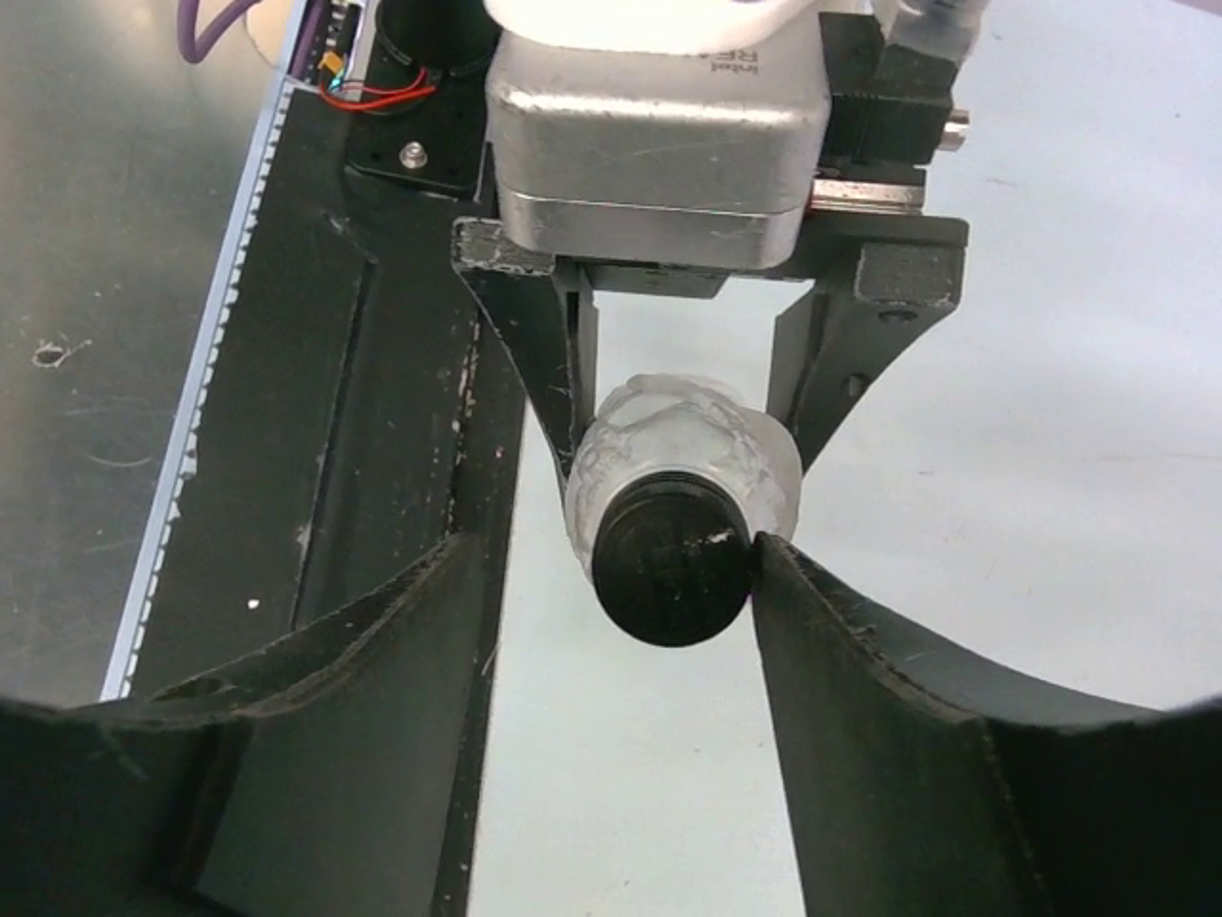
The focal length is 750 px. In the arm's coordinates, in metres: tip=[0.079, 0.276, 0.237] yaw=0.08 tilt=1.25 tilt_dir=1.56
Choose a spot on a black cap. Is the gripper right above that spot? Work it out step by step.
Black cap: pixel (673, 564)
Where the gripper would land: (613, 547)
Error right in the image ≈ 0.008 m
Error up in the image ≈ -0.006 m
Image right, in the arm's axes = (cos(yaw), sin(yaw)) = (cos(0.08), sin(0.08)) = (0.997, 0.080)
Image up, in the arm's axes = (-sin(yaw), cos(yaw)) = (-0.080, 0.997)
Move = error right · image right + error up · image up = 0.008 · (0.997, 0.080) + (-0.006) · (-0.080, 0.997) = (0.008, -0.005) m
Goal = tip + move = (0.079, 0.276) + (0.008, -0.005) = (0.087, 0.271) m
Length of the move = √(0.008² + (-0.005)²) = 0.009 m
Lined up (within 0.02 m)? 0.009 < 0.02, so yes
